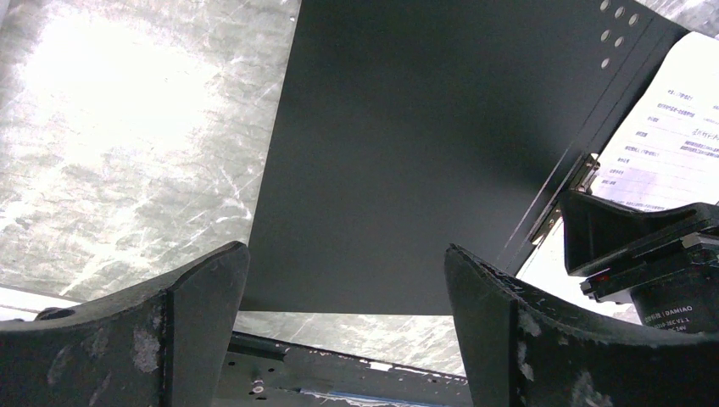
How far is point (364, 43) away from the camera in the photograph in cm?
21.6

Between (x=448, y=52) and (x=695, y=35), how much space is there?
0.199m

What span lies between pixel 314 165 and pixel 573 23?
19.8 cm

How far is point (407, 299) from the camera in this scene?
1.191 feet

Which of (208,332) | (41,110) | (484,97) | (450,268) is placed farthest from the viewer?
(484,97)

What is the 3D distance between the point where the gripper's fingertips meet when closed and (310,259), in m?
0.158

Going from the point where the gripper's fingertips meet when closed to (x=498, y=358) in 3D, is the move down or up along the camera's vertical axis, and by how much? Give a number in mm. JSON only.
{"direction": "down", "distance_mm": 21}

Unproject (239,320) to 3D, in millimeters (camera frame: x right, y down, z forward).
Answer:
(-105, 100, 321)

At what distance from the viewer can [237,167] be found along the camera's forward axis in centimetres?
24.0

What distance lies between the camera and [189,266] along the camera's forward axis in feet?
0.369

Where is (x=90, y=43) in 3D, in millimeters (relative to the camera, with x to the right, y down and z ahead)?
(-135, -82, 183)

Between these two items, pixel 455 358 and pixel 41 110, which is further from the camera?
pixel 455 358

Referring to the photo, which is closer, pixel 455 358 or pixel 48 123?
pixel 48 123

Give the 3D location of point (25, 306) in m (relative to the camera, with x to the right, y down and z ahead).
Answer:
(-0.238, 0.072, 0.258)

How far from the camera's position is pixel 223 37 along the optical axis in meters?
0.196

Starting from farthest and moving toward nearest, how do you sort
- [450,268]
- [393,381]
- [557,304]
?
[393,381], [450,268], [557,304]

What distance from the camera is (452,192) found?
0.981 feet

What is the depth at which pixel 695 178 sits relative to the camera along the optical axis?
36.8 cm

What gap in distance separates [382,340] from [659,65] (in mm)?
344

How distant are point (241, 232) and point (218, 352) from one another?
0.514 feet

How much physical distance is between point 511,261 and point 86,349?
0.368m

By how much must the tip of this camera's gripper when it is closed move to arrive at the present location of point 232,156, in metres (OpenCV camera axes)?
(-0.075, -0.049, 0.085)

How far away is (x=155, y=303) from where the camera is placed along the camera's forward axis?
0.084 m

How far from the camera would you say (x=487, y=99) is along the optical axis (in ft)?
0.845

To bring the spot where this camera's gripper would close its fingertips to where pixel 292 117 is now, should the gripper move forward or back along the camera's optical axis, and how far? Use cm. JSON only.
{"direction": "forward", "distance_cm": 8.1}

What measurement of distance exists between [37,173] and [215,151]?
100mm

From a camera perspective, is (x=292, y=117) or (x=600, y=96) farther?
(x=600, y=96)
